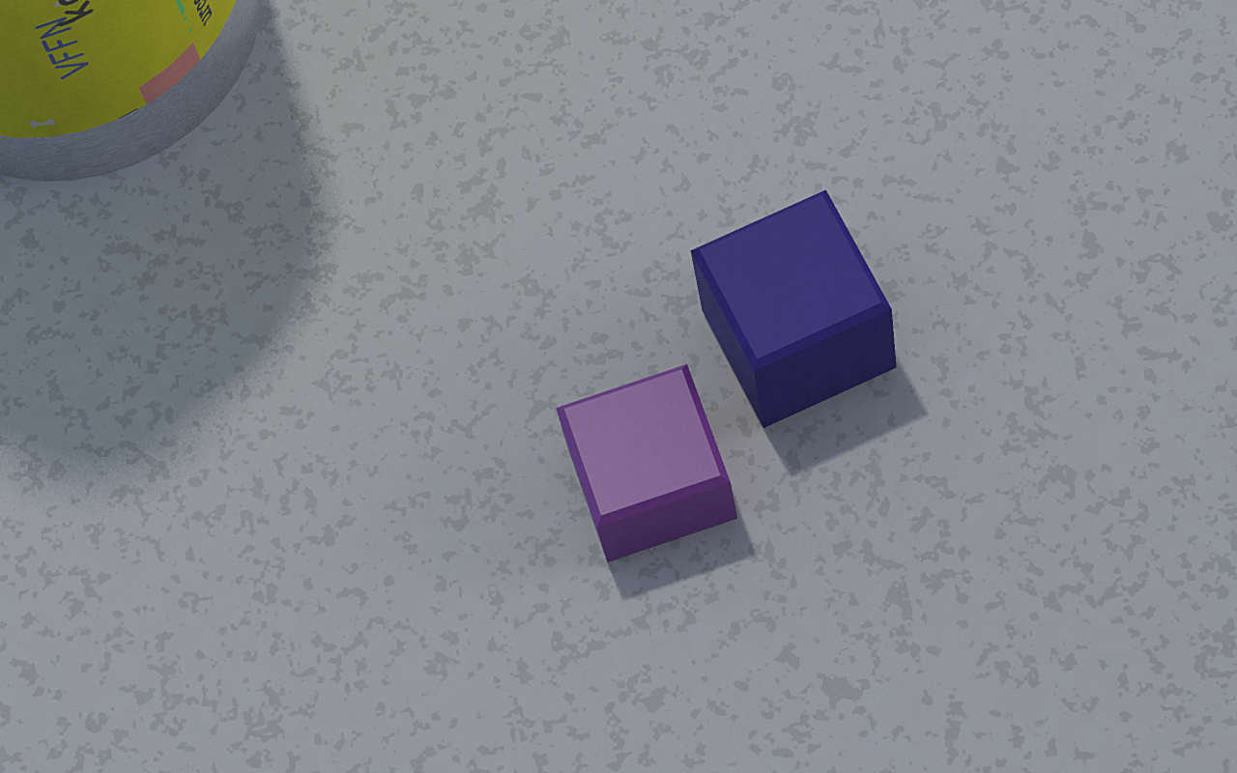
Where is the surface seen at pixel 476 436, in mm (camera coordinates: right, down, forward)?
(-23, 8, 549)

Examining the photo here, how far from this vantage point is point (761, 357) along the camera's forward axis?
52.4 centimetres

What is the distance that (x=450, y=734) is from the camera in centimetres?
52.8

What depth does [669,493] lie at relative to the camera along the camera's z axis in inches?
20.60

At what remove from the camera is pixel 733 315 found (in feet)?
1.730

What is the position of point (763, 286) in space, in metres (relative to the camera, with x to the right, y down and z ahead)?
(0.022, -0.015, 0.529)

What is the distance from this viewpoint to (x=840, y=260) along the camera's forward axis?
0.529 meters

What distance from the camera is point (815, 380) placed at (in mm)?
536

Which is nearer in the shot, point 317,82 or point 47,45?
point 47,45

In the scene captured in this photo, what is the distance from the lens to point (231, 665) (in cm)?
53.7

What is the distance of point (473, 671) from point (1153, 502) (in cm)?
10.8

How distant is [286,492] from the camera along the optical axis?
0.548 metres

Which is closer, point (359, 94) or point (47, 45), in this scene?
point (47, 45)

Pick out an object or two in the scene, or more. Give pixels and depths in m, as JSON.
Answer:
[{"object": "block", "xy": [647, 463], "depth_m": 0.526}]

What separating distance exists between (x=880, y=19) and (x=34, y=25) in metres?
0.140

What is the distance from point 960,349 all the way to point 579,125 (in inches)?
2.97

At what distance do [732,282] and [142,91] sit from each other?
0.343 feet
